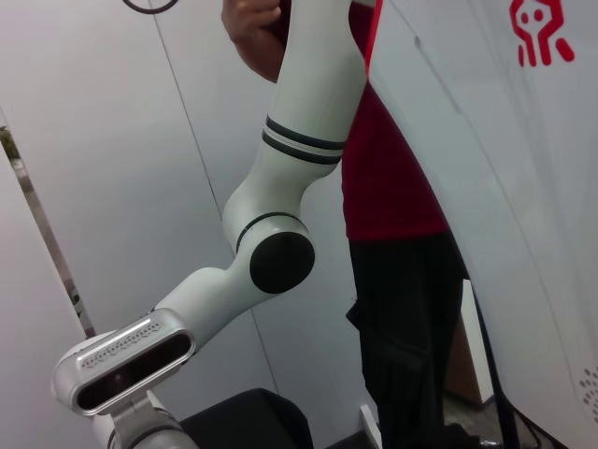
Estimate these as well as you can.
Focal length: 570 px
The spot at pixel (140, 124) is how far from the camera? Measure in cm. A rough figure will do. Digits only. 85
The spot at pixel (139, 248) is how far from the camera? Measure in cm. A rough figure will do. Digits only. 87
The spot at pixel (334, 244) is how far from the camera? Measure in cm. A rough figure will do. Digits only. 106
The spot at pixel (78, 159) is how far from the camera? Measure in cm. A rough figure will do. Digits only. 82
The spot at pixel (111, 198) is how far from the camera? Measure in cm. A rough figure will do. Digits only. 84
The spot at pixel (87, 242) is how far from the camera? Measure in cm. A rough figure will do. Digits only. 83
